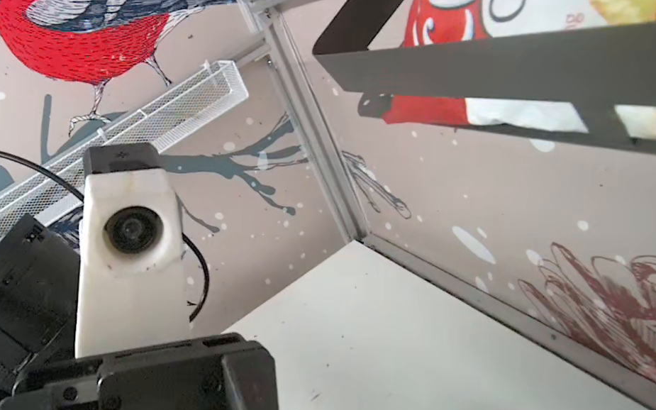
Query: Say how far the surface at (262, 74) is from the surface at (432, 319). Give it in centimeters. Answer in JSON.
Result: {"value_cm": 43.2}
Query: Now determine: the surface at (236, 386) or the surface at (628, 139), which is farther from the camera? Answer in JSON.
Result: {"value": "surface at (628, 139)"}
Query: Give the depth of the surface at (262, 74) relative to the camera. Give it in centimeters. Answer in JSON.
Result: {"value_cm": 79.2}
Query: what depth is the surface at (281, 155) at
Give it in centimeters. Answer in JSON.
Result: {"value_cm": 84.0}
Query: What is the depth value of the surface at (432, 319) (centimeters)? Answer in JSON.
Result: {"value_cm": 65.3}
